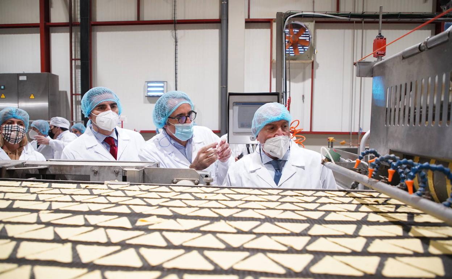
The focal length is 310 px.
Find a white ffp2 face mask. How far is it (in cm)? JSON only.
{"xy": [107, 120], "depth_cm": 158.4}
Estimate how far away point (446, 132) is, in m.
0.65
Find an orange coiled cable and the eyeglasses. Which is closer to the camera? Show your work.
Orange coiled cable: at (296, 132), depth ≈ 201.5 cm
Eyeglasses: at (185, 117), depth ≈ 150.2 cm
Depths: 150.2 < 201.5
Closer: eyeglasses
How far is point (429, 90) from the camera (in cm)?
70.0
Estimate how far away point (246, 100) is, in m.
1.66
